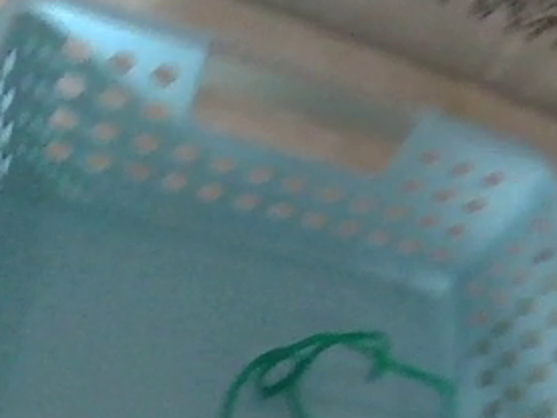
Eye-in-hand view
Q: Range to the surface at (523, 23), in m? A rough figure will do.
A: 0.47 meters
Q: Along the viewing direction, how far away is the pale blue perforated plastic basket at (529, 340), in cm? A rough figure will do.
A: 29 centimeters
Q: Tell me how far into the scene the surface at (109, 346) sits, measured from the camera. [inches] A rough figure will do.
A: 11 inches
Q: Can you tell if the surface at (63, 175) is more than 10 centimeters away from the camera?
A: yes
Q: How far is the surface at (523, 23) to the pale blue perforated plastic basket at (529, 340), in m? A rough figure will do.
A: 0.25 meters
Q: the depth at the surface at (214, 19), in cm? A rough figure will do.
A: 43 centimeters
